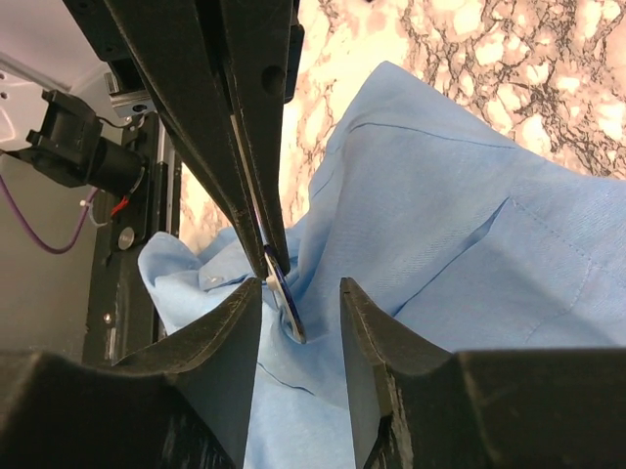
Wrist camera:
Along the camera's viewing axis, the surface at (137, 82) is 15.8 cm out.
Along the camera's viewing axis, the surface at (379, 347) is 8.1 cm out.
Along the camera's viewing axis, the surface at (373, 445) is 6.8 cm out.
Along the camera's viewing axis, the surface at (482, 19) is 32.6 cm out.
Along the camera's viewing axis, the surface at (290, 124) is 40.7 cm out.
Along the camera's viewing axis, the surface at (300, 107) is 40.6 cm out.
